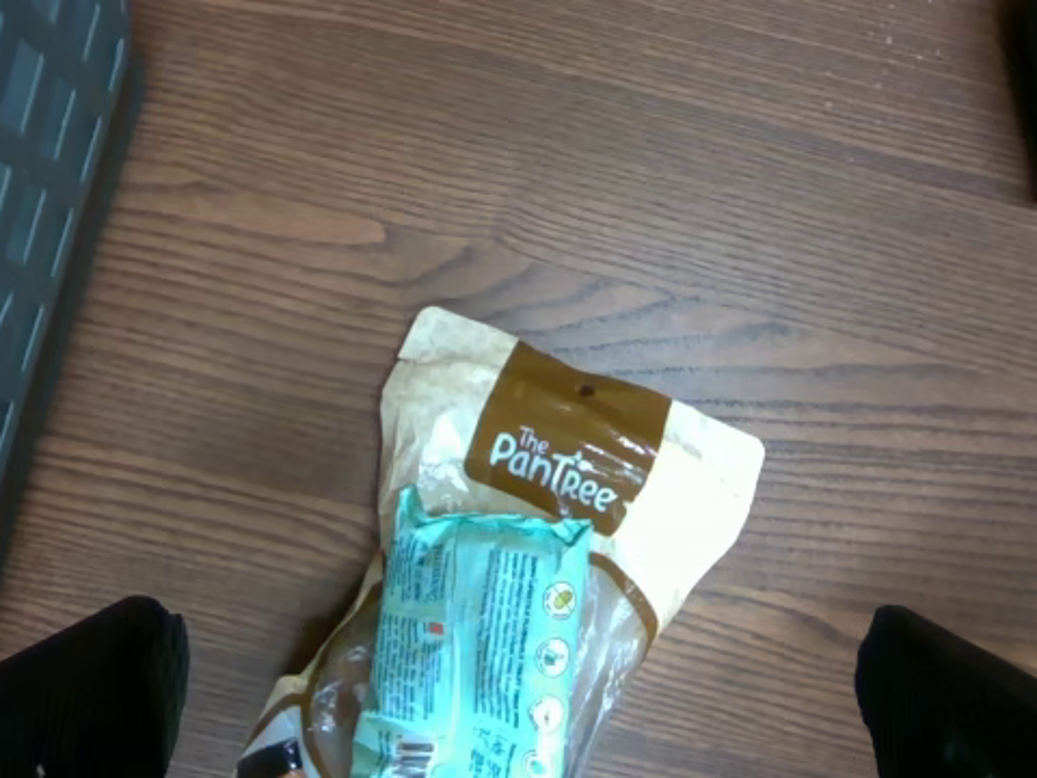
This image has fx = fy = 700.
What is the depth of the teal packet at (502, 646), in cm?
24.5
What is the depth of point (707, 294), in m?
0.32
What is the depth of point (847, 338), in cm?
32.0
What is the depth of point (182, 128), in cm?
30.6
